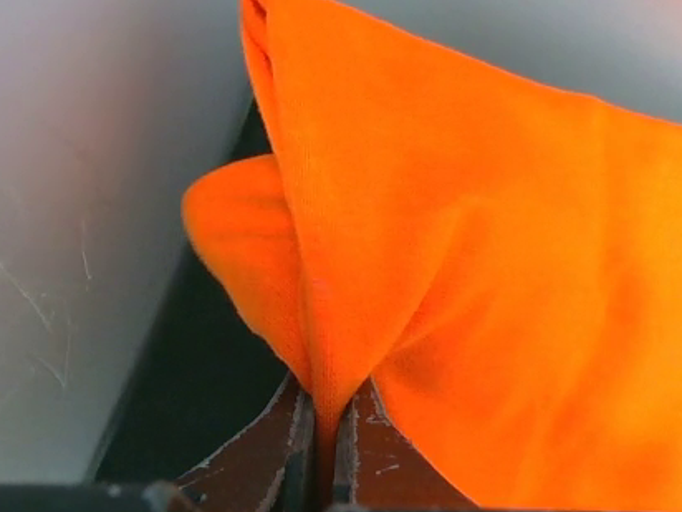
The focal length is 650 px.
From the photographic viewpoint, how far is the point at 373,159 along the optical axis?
163 mm

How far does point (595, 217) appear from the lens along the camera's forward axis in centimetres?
20.4

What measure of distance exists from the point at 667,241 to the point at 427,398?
107 millimetres

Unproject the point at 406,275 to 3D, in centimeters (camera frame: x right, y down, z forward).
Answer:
(1.5, 0.5, 15.0)

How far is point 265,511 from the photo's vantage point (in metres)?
0.067

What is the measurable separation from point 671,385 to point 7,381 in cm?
21.6

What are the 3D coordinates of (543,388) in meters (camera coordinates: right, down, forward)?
(0.064, 0.042, 0.200)

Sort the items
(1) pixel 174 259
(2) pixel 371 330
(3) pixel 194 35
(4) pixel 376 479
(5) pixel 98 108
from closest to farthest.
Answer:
1. (4) pixel 376 479
2. (2) pixel 371 330
3. (5) pixel 98 108
4. (3) pixel 194 35
5. (1) pixel 174 259

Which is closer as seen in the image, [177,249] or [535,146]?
[535,146]

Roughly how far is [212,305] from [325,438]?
185mm

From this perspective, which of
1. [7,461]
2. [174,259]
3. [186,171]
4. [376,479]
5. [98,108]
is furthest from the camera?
[174,259]

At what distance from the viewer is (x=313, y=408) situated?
0.112m

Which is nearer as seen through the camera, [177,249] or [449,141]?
[449,141]

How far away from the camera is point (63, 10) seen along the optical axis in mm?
145

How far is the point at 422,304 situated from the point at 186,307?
0.139 meters

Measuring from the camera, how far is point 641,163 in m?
0.210

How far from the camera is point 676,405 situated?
226 mm

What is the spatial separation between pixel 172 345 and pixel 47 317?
0.088 meters

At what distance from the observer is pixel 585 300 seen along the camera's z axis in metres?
0.205

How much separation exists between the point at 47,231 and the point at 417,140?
10.0 cm

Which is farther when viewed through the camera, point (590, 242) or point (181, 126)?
point (181, 126)

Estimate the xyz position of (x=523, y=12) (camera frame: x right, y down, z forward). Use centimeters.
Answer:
(6.3, -8.3, 22.4)

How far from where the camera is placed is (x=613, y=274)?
211 mm
